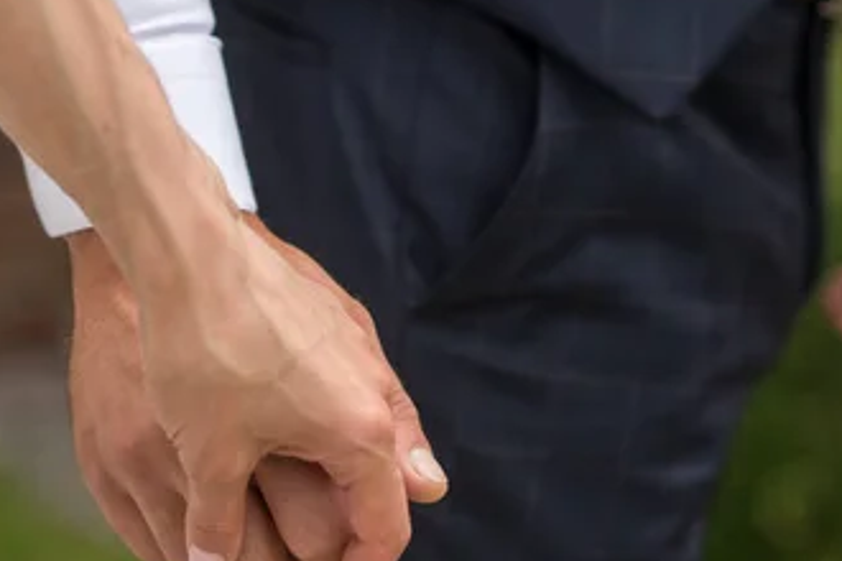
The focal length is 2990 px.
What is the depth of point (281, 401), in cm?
87.3
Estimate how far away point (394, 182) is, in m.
1.046
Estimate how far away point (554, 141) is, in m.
1.029
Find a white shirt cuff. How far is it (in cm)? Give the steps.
Location: (192, 110)
Edge pixels: (42, 223), (225, 85)
Size in the image = √((225 - 42)² + (223 - 85)²) = 229 px
Actual size ≈ 7.7 cm
Depth = focal length · actual size / size in the image = 2990 · 7.7 / 229 = 100.5 cm
